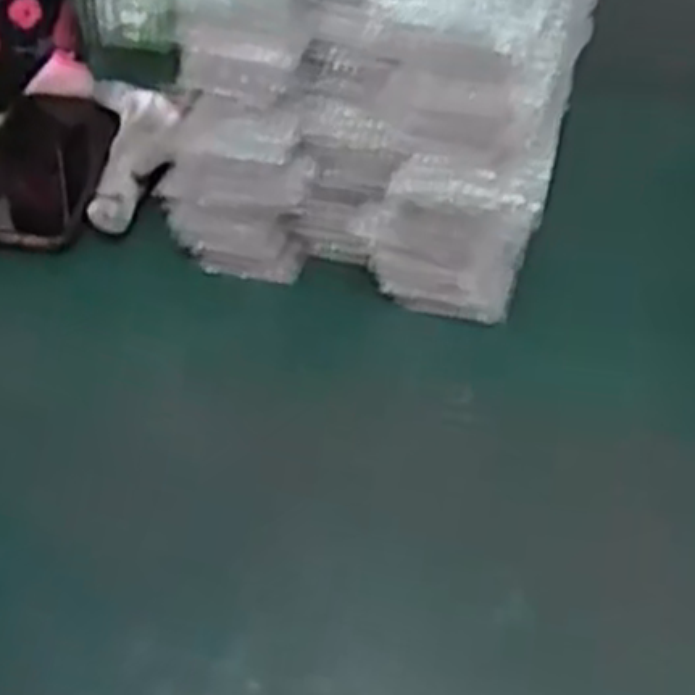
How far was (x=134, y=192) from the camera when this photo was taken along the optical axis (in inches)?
31.54

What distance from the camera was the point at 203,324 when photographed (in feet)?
2.33

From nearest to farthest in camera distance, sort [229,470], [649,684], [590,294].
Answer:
[649,684]
[229,470]
[590,294]

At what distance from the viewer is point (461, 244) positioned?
685 millimetres

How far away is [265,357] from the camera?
68.7 cm

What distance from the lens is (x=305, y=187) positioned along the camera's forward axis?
711 mm

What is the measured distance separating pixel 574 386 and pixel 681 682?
7.91 inches

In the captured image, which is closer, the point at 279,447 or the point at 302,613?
the point at 302,613

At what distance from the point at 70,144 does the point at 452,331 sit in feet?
1.37

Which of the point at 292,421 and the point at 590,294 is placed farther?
the point at 590,294

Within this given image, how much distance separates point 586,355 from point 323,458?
19.2 cm

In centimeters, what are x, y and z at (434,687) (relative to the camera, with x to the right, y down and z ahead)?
(4.0, 15.8, 52.4)

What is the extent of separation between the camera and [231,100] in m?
0.70

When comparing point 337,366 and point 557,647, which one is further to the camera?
point 337,366

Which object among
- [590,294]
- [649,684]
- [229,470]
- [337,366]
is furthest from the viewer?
[590,294]

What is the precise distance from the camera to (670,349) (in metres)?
0.72

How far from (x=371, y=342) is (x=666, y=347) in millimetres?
186

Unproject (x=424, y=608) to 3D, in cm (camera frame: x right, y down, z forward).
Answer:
(3.8, 12.7, 54.9)

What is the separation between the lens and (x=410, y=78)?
646mm

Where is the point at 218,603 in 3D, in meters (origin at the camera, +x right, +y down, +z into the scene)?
(-0.062, 0.123, 0.541)

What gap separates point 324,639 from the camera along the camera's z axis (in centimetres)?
53.1

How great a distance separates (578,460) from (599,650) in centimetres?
12.1

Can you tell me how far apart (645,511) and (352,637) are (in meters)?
0.18
